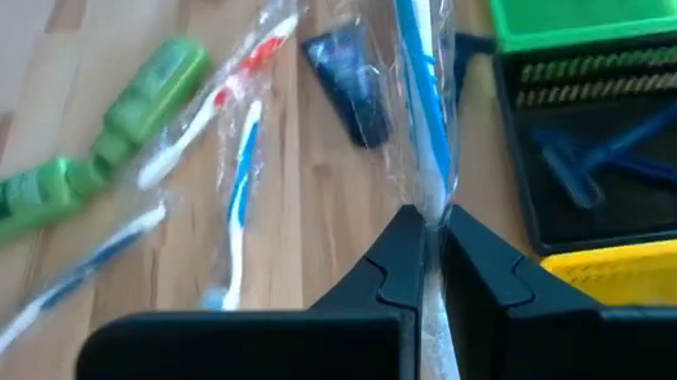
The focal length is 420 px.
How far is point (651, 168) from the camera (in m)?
0.243
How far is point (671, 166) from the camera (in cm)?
24.9
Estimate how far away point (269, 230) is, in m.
0.258
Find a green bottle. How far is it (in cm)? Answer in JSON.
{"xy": [160, 89], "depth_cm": 28.0}
